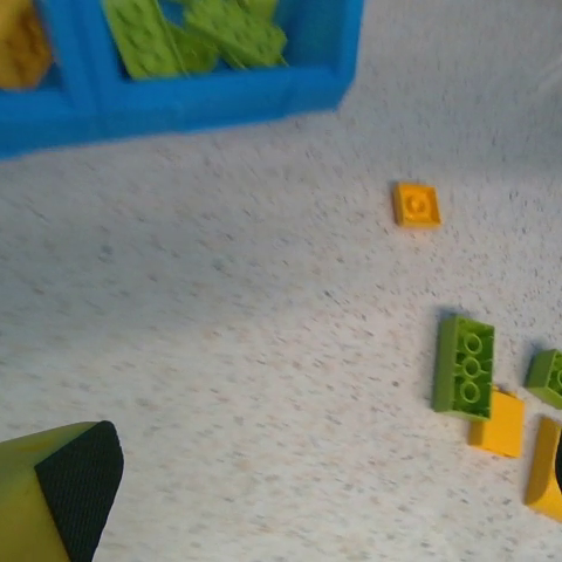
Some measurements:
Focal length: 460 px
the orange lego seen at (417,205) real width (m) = 0.034
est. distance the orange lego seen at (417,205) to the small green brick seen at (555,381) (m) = 0.160
